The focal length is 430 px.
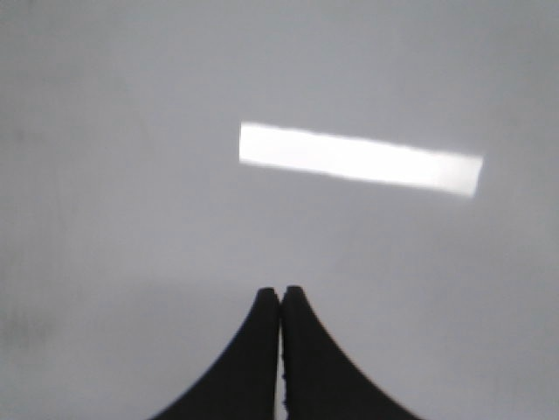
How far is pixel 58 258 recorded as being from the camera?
0.660 feet

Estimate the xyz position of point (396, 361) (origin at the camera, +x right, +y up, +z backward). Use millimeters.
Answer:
(49, -69, -186)

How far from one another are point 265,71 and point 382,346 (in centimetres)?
15.1

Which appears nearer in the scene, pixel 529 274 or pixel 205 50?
pixel 529 274

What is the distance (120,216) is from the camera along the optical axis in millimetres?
208

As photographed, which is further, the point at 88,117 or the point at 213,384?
the point at 88,117

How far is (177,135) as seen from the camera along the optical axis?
222mm

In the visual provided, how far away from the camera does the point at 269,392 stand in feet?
0.23

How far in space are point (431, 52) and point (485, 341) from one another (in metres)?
0.15

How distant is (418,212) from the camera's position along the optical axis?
0.21 m

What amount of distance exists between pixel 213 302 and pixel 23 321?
0.08 metres

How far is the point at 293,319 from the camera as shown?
0.10 meters

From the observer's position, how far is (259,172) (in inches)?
8.47

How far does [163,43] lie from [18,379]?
17.9 centimetres

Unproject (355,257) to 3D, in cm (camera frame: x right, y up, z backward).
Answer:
(3.4, -2.7, -20.1)

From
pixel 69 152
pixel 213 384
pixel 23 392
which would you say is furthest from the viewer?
pixel 69 152

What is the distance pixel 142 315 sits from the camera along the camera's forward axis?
0.19m

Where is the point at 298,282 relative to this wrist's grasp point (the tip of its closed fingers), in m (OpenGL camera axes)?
(0.006, -0.006, -0.080)

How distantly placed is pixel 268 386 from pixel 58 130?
0.662 ft

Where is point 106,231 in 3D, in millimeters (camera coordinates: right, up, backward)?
(-84, -15, -206)

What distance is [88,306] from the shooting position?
7.64 inches

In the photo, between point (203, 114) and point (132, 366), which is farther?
point (203, 114)

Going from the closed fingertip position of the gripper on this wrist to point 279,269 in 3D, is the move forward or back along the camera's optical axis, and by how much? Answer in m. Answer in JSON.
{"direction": "forward", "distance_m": 0.082}

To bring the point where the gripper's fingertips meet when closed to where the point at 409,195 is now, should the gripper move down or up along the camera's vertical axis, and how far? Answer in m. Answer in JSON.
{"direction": "up", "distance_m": 0.034}

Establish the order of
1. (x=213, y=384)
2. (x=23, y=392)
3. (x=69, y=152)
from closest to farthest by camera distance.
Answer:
1. (x=213, y=384)
2. (x=23, y=392)
3. (x=69, y=152)

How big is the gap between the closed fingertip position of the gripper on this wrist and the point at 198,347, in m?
0.09

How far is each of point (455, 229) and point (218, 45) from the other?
0.519 ft
